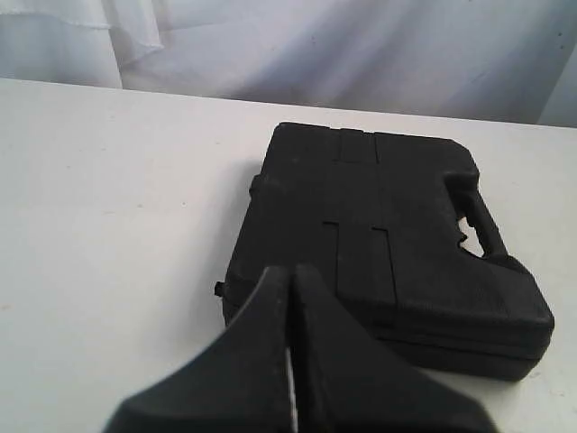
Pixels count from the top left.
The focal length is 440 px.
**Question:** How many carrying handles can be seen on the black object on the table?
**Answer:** There is one carrying handle.

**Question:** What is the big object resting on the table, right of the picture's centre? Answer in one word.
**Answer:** Case

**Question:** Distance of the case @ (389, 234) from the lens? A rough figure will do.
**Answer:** Approximately 338 millimetres.

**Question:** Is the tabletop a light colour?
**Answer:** Yes, it's whitish.

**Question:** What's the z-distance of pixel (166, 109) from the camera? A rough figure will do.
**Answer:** Approximately 625 millimetres.

